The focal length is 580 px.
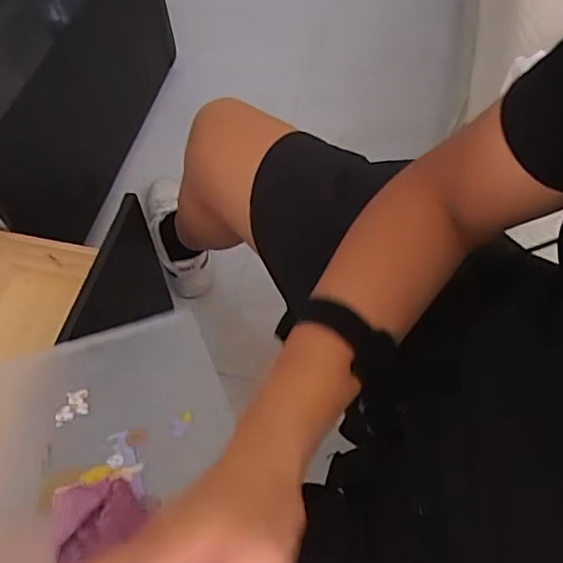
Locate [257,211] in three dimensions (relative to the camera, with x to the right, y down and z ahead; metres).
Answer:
(-0.022, -0.071, 0.576)

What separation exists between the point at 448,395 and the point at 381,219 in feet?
0.427

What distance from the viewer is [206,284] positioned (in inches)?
39.71

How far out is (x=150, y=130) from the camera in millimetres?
1218

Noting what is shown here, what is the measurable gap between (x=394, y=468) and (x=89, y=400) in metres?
0.244

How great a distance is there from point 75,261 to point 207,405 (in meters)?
0.479

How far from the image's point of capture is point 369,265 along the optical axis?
0.398 metres

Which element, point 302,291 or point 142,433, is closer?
point 142,433

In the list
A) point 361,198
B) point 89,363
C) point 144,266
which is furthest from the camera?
point 144,266

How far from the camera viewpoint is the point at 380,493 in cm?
40.4

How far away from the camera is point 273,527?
294 mm

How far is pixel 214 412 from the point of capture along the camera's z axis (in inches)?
17.35

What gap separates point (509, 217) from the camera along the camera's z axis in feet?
1.206

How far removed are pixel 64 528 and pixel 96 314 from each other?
0.486m

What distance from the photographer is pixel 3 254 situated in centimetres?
84.5

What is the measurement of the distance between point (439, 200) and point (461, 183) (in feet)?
0.061

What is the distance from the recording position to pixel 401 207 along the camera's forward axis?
1.287 feet

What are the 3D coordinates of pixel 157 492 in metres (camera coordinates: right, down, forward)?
(-0.081, 0.138, 0.387)

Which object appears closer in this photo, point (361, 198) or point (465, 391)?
point (465, 391)

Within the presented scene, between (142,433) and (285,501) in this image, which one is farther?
(142,433)

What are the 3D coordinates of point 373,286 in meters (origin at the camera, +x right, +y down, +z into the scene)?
(0.065, 0.003, 0.402)

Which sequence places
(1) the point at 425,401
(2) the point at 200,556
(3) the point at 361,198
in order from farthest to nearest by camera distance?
(3) the point at 361,198 → (1) the point at 425,401 → (2) the point at 200,556

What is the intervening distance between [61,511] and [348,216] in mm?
355
